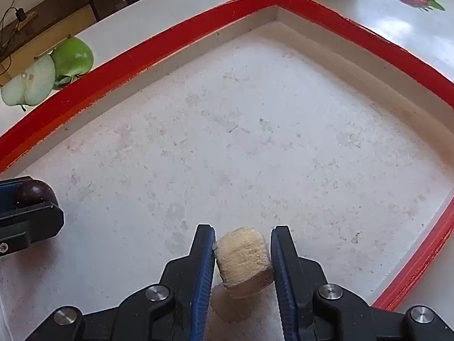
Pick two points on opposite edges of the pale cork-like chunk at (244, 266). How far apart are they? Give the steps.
Actual size ≈ 2.5 cm
Opposite edges: (235, 229), (251, 293)
Apparent size = √((251 - 235)² + (293 - 229)²) = 66 px
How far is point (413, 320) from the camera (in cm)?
6.0
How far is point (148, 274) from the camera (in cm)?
13.4
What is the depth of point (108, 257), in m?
0.140
